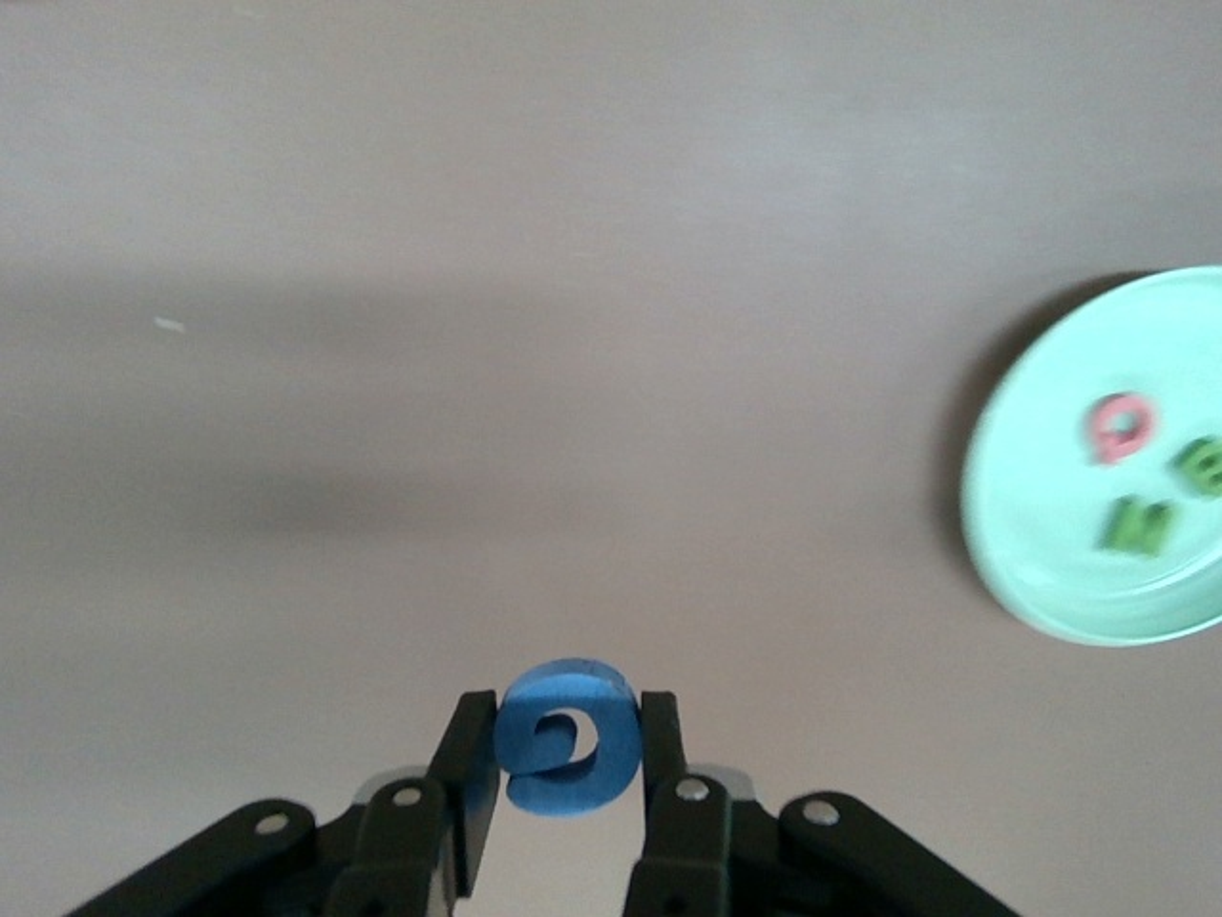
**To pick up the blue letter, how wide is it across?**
Around 2.9 cm.

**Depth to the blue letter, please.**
Around 14.7 cm.

